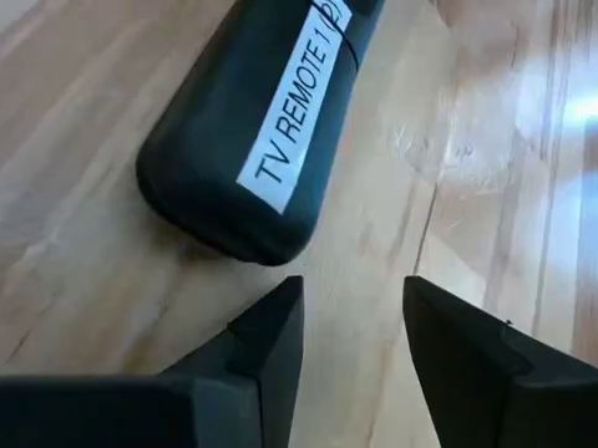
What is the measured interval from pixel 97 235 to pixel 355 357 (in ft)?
0.271

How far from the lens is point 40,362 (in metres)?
0.082

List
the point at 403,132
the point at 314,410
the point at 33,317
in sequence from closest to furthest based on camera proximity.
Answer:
the point at 33,317 < the point at 314,410 < the point at 403,132

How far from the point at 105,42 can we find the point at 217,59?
0.099 ft

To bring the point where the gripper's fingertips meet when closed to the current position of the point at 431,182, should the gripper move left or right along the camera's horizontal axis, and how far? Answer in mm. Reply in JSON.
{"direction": "right", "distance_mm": 40}

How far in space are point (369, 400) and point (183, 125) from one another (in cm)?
9.9

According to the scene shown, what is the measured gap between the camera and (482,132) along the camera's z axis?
0.200 meters

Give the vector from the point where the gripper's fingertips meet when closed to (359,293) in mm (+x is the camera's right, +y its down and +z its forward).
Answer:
(4, 3, 24)

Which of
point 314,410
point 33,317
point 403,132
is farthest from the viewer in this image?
point 403,132

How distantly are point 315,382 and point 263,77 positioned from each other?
8.4cm

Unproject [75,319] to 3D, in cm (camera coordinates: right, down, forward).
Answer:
(-4.6, 2.0, 8.5)

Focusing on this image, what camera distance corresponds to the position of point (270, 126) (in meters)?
0.093

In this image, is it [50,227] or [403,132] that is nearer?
[50,227]

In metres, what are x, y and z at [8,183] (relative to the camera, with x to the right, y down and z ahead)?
(-0.059, -0.008, 0.084)

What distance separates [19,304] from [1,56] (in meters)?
0.053

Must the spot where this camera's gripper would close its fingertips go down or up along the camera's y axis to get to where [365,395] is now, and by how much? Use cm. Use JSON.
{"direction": "down", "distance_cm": 3.5}

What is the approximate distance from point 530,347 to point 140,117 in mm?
97

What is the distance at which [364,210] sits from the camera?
0.140 metres

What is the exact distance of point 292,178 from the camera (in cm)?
9.5

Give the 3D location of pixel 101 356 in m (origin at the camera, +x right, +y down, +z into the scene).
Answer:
(-0.042, 0.028, 0.088)

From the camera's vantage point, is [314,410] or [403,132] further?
[403,132]

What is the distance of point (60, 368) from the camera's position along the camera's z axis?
0.084 m

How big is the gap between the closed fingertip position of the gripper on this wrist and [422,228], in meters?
0.063

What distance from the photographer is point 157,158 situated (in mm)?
86

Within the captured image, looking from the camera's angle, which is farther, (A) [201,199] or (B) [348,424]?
(B) [348,424]

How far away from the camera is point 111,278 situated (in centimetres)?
8.9

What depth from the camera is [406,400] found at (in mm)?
137
